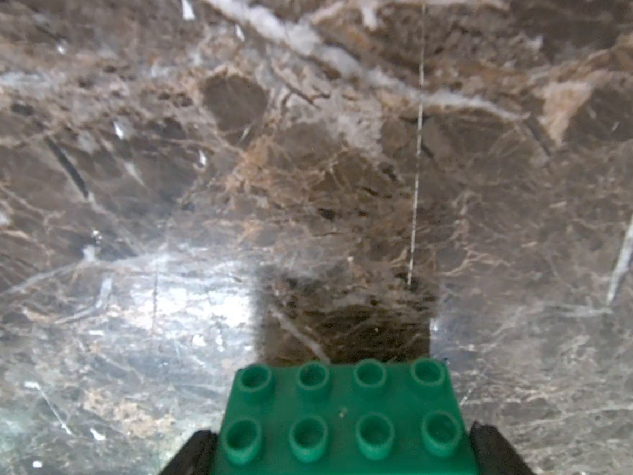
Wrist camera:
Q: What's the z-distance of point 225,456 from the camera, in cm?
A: Approximately 8.9 cm.
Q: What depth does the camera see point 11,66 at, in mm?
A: Looks like 98 mm.
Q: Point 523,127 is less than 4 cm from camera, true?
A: Nope
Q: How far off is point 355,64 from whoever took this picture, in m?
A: The depth is 0.092 m.
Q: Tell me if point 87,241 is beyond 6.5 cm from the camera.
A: Yep
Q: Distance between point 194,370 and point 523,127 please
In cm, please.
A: I'd say 12.4 cm.
